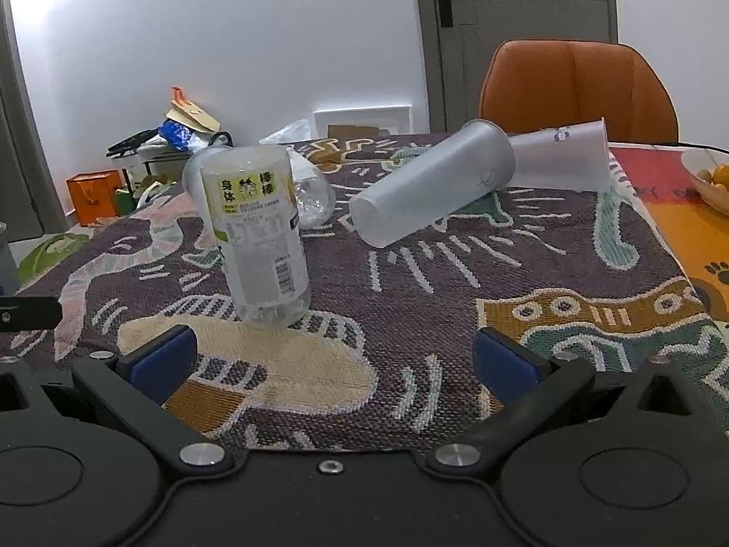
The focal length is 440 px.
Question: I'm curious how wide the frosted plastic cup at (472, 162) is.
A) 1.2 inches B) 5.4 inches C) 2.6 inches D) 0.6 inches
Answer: C) 2.6 inches

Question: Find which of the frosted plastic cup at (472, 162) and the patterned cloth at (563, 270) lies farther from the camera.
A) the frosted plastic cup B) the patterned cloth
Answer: A) the frosted plastic cup

